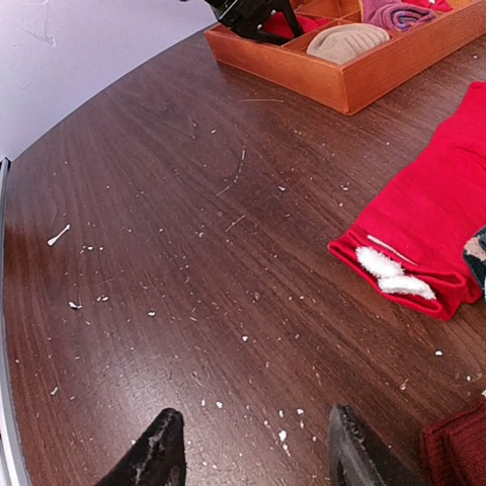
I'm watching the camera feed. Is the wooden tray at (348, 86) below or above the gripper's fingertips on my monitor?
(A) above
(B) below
(A)
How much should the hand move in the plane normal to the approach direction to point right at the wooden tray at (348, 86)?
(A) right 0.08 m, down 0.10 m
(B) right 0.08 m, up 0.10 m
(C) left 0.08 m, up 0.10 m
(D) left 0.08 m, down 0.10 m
(B)
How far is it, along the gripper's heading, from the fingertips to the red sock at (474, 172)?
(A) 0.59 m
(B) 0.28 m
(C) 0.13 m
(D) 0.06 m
(C)
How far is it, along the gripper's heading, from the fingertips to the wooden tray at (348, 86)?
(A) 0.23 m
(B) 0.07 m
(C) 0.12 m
(A)
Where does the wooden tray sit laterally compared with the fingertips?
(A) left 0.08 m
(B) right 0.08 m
(B)
